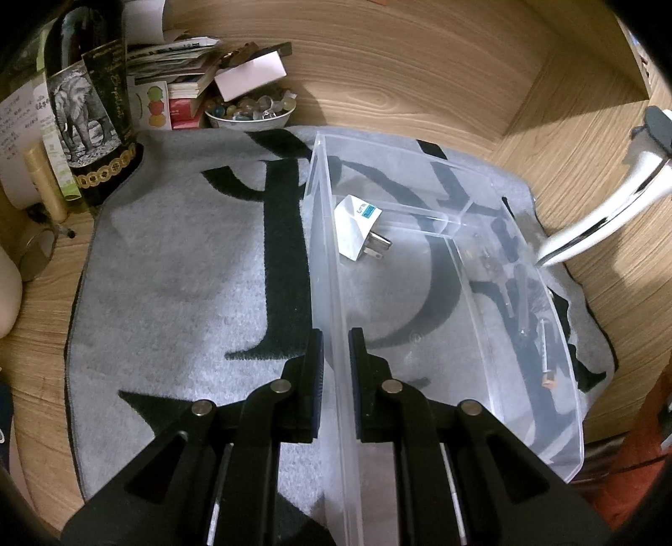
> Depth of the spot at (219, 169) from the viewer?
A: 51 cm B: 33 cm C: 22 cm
C
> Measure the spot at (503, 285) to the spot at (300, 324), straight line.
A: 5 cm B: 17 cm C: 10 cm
B
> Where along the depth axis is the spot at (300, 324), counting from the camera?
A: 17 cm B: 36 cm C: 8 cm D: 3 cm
A
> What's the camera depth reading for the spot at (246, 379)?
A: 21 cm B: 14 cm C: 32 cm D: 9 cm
B
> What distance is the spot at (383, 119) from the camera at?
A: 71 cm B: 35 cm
B
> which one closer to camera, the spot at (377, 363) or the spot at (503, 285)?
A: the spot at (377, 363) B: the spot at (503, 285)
A
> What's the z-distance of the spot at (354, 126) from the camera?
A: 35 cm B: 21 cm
A
